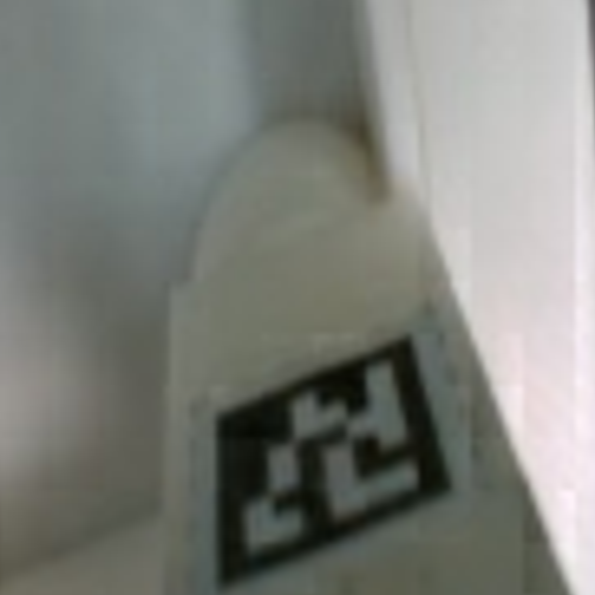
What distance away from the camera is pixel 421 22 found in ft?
0.395

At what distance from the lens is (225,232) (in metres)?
0.140

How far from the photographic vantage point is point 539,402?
5.14 inches

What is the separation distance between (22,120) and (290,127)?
38 millimetres

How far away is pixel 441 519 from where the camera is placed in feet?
0.275

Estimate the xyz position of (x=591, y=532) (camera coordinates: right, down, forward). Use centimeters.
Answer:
(3.8, 1.7, 13.5)

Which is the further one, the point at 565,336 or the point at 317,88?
the point at 317,88

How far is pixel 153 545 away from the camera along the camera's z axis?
0.155 m

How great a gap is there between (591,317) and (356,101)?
3.9 cm

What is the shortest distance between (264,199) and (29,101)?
1.42 inches

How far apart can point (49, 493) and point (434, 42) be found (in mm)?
74

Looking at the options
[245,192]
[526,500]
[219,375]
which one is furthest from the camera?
[245,192]

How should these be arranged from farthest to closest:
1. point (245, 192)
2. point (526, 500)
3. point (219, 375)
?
1. point (245, 192)
2. point (219, 375)
3. point (526, 500)

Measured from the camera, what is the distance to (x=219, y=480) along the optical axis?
9.7 cm

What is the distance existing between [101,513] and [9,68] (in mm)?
41

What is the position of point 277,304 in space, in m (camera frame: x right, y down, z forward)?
(-0.002, 0.000, 0.116)

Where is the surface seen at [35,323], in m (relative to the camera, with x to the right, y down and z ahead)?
(-0.039, 0.002, 0.153)

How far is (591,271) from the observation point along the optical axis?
0.128m

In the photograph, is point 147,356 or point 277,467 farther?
point 147,356

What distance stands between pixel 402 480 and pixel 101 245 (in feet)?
0.243

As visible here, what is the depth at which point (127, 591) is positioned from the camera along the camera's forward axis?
0.151m

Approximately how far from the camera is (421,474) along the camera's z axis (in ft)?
0.292

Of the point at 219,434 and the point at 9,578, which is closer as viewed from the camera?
the point at 219,434
